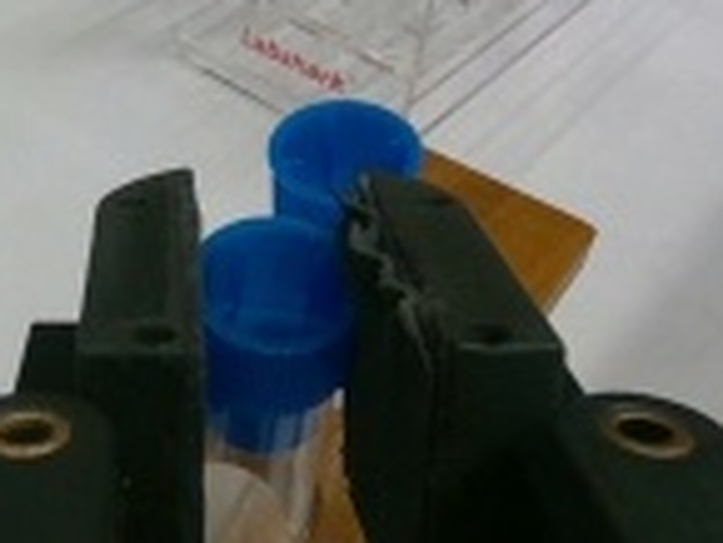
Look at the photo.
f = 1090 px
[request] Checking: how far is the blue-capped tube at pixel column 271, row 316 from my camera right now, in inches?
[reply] about 3.5 inches
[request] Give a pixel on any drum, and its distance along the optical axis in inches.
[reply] drum not visible
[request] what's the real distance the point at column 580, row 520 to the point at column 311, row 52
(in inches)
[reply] about 10.3 inches
